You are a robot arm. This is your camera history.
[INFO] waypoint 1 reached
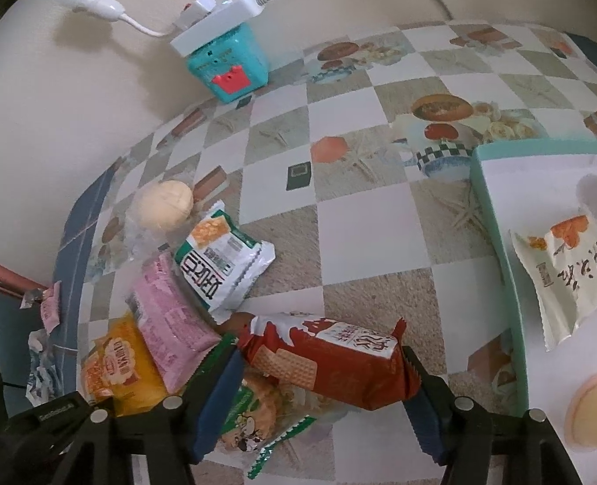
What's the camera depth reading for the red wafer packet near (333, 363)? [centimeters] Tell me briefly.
9.2 centimeters from the camera.
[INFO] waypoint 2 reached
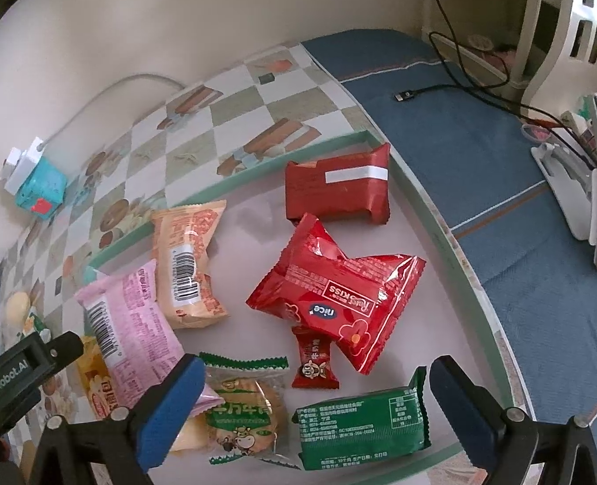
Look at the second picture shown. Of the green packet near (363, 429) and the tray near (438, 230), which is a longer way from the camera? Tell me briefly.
the tray
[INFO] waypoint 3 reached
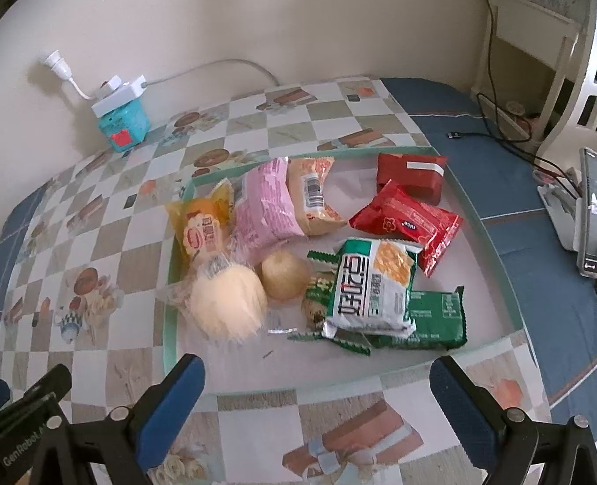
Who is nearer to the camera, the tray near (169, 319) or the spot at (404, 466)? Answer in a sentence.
The spot at (404, 466) sits closer.
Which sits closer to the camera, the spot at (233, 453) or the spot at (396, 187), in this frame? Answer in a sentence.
Pretty sure it's the spot at (233, 453).
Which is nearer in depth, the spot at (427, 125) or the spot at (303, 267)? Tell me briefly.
Looks like the spot at (303, 267).
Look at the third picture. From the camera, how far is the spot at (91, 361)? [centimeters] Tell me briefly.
Depth: 20.6 centimeters.
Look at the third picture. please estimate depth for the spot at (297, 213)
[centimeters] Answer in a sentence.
Its depth is about 23.0 centimeters.
